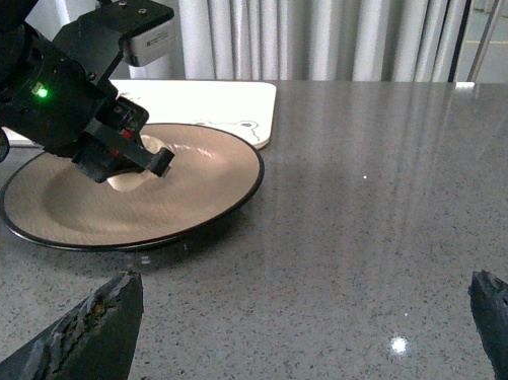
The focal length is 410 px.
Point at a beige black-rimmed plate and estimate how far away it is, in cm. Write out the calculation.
Pixel: (52, 206)
Edges: (6, 224), (260, 156)
Size in pixels = sqrt((260 - 6)^2 + (224 - 156)^2) = 263 px
Actual size ≈ 21.4 cm
Depth = focal length * actual size / size in pixels = 410 * 21.4 / 263 = 33.4 cm
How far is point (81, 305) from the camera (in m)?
0.082
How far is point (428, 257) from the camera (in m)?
0.334
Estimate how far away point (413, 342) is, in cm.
26.0
